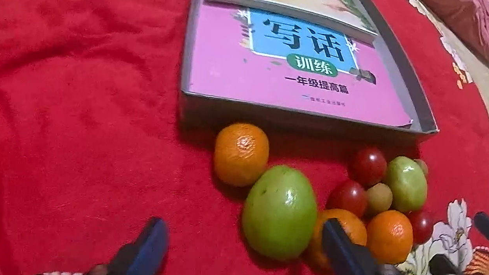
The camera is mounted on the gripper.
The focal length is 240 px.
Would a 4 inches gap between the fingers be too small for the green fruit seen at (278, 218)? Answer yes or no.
no

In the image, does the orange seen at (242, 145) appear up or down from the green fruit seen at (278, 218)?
up

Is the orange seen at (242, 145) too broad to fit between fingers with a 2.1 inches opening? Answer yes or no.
no

